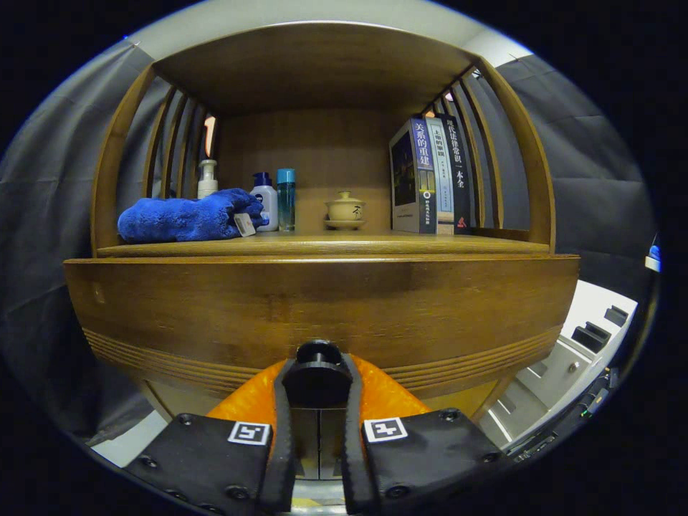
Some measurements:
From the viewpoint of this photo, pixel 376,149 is 53 centimetres away.
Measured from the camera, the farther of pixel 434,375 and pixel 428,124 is pixel 428,124.
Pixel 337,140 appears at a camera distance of 52 centimetres.
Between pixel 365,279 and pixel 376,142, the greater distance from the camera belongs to pixel 376,142.
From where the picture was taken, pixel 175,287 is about 14 centimetres away.
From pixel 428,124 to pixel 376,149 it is 20 centimetres.
